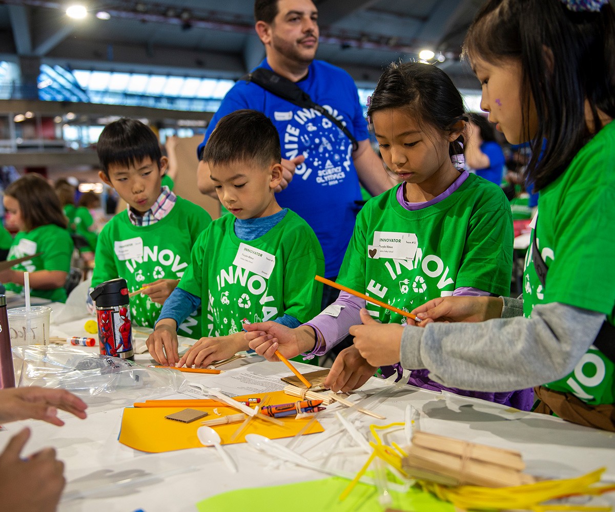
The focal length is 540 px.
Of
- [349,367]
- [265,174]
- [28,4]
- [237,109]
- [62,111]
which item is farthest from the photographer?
[62,111]

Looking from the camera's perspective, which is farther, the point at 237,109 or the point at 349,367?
the point at 237,109

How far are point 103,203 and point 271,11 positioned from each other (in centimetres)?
1315

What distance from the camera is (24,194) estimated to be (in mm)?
3080

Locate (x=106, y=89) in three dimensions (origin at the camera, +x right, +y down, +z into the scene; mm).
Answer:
(-6965, -5773, 18641)

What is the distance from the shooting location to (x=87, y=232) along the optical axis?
7758 mm

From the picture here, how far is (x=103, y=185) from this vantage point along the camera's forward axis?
1672 centimetres

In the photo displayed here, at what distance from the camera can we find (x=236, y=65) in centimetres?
1806

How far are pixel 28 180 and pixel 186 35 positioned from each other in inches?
590

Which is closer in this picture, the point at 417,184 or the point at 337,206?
the point at 417,184

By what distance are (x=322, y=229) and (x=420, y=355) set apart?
1.21 metres

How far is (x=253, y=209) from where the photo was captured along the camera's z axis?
1.66m

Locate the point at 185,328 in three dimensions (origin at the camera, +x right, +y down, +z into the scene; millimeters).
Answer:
(-433, 258, 1912)

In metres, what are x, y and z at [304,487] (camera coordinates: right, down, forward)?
(-0.01, 0.35, 0.82)

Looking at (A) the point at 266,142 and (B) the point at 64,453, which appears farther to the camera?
(A) the point at 266,142

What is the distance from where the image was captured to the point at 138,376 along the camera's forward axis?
1293 mm

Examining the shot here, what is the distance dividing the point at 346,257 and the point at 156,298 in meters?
0.69

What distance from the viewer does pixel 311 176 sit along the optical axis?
2.03 meters

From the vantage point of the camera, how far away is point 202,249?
5.90ft

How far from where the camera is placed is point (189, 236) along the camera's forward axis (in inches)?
81.4

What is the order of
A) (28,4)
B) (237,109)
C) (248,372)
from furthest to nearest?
(28,4), (237,109), (248,372)

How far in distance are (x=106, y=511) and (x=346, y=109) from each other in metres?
1.72

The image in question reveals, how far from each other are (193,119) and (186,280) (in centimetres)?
1301
